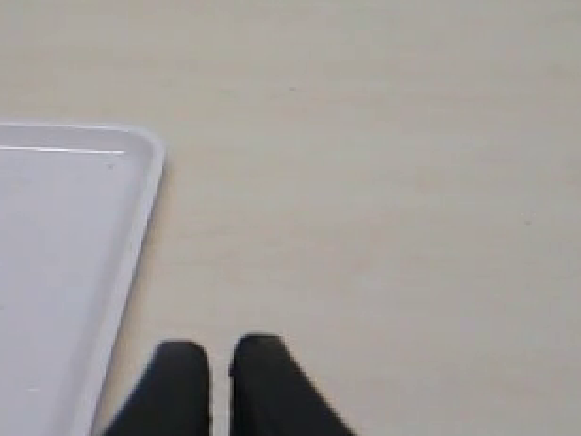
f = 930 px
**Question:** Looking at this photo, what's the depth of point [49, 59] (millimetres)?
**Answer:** 600 mm

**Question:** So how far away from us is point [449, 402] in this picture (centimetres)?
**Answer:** 37 cm

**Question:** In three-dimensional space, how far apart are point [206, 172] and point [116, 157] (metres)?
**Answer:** 0.05 m

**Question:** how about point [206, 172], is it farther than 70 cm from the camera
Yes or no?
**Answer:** No

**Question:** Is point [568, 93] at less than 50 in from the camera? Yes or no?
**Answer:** Yes

